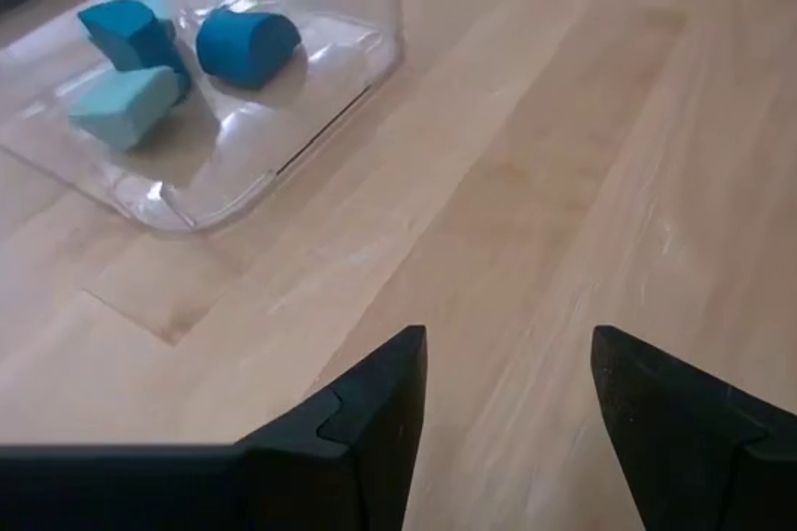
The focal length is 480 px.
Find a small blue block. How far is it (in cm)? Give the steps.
Position in the image: (127, 101)
Opposite edges: (93, 135), (162, 66)
Size in pixels = √((162 - 93)² + (135 - 66)²) = 98 px
Physical size ≈ 3.9 cm
Distance = focal length × physical size / size in pixels = 480 × 3.9 / 98 = 19.1 cm
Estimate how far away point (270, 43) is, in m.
0.219
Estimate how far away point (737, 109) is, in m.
0.193
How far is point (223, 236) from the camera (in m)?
0.171
